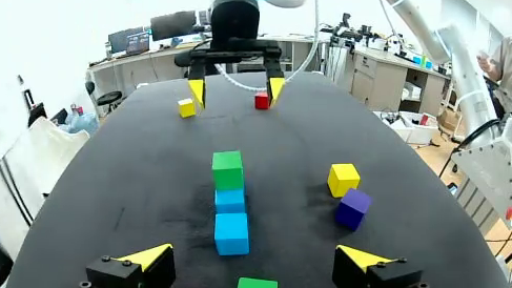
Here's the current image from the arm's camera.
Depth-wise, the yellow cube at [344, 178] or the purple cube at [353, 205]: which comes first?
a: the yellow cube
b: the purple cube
b: the purple cube
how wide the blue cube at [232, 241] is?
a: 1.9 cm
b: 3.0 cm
b: 3.0 cm
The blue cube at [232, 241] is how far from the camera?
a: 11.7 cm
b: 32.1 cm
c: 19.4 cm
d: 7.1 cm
c: 19.4 cm
